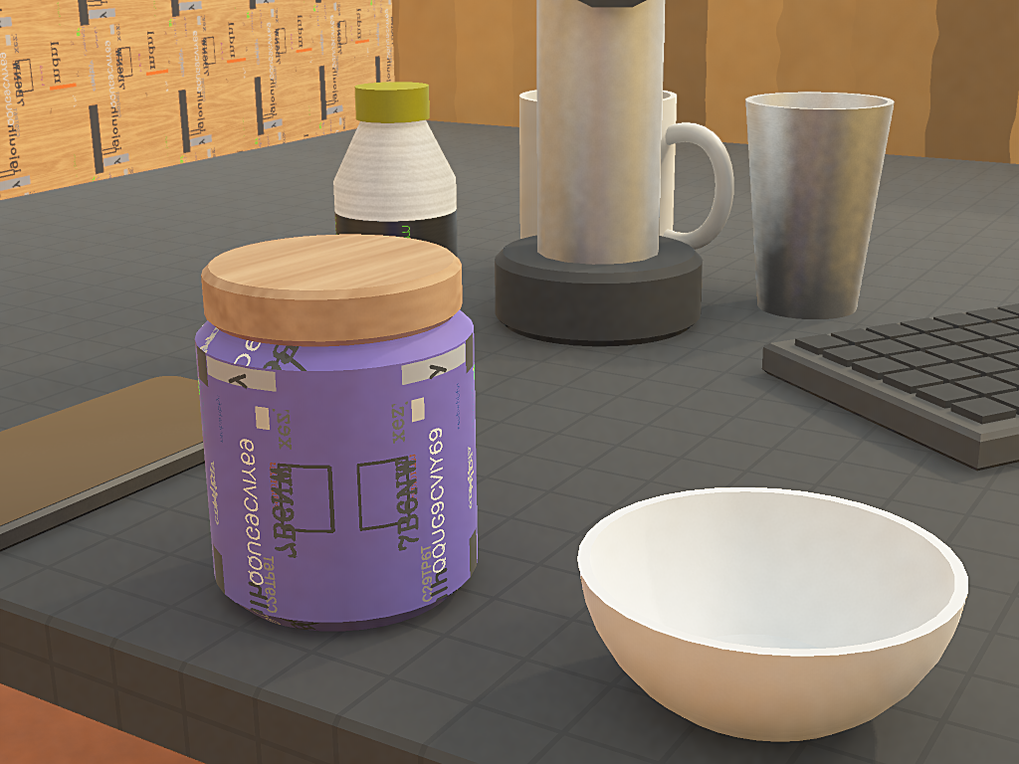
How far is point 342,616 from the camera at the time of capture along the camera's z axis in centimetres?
37.5

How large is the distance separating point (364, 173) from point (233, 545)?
0.214 m

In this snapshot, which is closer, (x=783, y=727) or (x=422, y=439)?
(x=783, y=727)

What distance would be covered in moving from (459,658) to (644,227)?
0.325 metres

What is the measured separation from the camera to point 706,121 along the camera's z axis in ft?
4.094

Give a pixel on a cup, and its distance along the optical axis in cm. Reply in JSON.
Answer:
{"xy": [814, 197], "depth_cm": 65.7}

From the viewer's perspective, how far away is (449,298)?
373mm

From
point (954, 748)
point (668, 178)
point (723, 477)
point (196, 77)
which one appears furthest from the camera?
point (196, 77)

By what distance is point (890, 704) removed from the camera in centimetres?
31.4

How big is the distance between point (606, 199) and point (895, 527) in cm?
30.9

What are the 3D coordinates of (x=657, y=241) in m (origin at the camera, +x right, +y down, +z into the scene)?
(0.071, -0.067, 0.662)

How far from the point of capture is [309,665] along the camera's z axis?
1.199ft

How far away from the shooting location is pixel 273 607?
0.378 m

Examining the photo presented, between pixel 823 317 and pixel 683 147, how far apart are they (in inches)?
22.14

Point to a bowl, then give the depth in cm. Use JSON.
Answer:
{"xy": [770, 599], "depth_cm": 37.5}

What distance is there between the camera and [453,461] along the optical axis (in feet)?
1.249

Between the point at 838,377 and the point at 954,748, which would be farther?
the point at 838,377

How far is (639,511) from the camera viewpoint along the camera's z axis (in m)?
0.369

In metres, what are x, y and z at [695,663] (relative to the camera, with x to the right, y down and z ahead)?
(0.041, 0.061, 0.302)
